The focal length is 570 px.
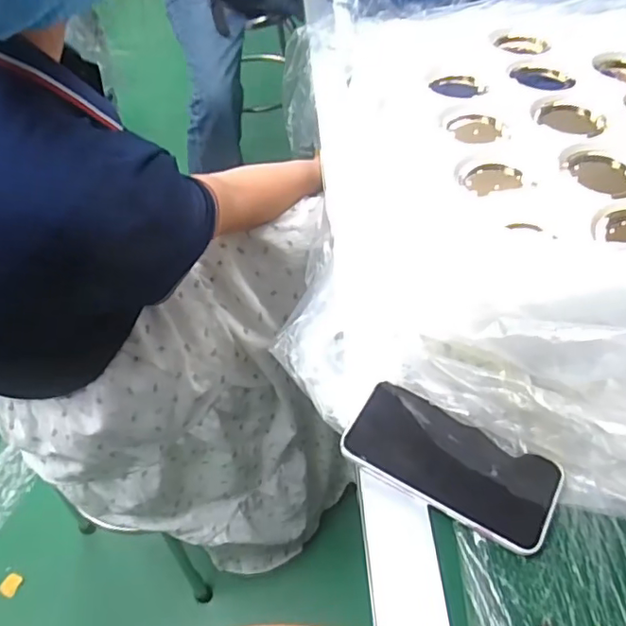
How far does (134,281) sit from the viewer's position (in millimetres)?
521

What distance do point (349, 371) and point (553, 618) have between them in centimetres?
23.3

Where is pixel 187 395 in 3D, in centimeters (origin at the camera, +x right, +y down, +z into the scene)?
(-15.3, 10.1, 69.3)

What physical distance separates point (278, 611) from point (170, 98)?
183.1cm

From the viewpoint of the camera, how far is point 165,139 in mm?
2185

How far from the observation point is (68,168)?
388 mm

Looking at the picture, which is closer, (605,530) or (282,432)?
(605,530)

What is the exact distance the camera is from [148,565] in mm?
1180

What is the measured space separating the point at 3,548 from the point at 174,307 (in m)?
0.873

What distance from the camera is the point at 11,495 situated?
1246mm

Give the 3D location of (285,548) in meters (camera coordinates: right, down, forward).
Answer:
(-0.056, 0.473, 1.139)

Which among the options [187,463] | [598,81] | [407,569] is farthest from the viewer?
[187,463]

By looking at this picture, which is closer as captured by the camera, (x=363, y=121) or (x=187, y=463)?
(x=363, y=121)

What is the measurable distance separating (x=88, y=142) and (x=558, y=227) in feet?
1.248

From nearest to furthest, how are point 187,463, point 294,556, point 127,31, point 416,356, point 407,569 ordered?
point 407,569 < point 416,356 < point 187,463 < point 294,556 < point 127,31

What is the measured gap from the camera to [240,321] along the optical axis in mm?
719

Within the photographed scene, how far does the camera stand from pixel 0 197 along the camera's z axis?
37.2 cm

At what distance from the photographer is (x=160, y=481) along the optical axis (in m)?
0.747

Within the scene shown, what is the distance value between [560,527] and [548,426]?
79 millimetres

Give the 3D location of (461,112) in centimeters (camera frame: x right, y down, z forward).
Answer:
(15.9, -21.5, 60.8)

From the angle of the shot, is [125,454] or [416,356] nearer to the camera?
[416,356]

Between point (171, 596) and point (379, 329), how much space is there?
36.05 inches

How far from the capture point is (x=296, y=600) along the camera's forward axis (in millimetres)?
1135
